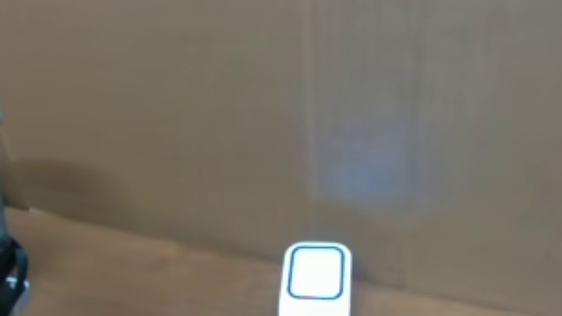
Is the distance from the camera to the spot at (185, 52) greater than the distance to the spot at (61, 167)?
Answer: No
Is the distance from the camera to the spot at (196, 179) greater than the distance to the spot at (522, 64)?
Answer: Yes
How far off is the spot at (517, 300) from the spot at (61, 167)? Roughly is fine.
Answer: 81cm
